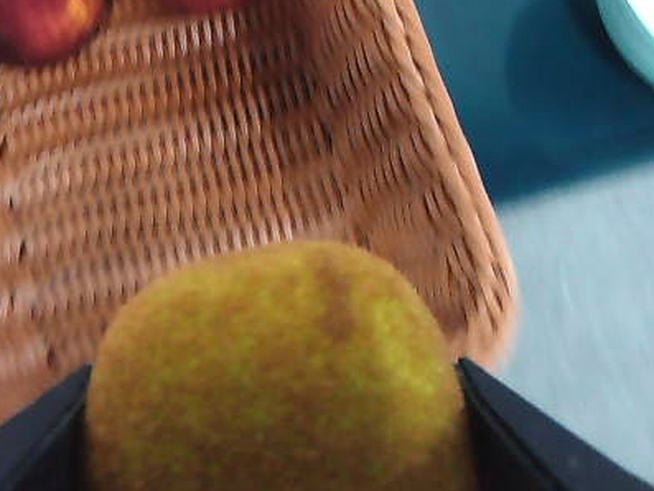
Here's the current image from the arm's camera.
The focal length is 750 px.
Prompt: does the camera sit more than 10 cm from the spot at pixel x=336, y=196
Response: yes

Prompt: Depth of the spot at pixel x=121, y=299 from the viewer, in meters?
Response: 0.285 m

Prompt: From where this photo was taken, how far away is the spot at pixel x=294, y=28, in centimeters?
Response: 30.8 cm

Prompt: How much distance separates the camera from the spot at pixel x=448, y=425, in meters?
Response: 0.102 m

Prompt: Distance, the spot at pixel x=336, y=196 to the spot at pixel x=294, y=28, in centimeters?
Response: 7.4 cm

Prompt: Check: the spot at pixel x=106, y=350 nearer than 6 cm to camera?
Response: no

